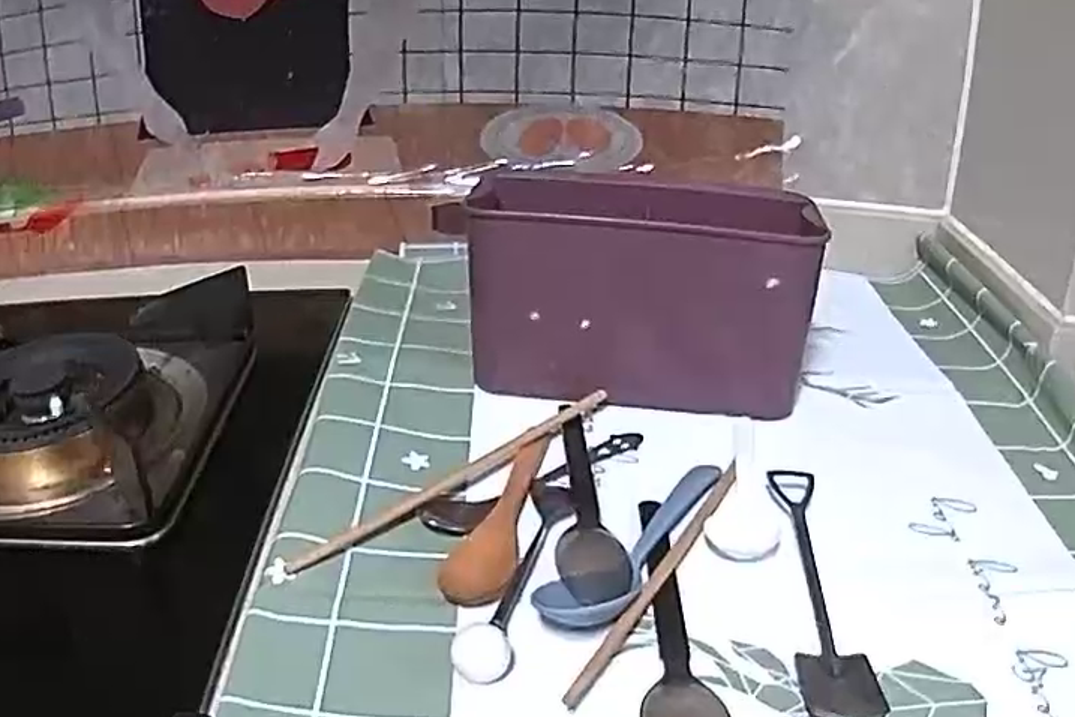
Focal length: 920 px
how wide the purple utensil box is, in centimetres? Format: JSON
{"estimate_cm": 18.0}

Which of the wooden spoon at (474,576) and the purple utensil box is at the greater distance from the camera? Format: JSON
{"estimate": "purple utensil box"}

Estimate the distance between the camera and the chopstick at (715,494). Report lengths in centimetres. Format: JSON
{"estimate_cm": 43.3}

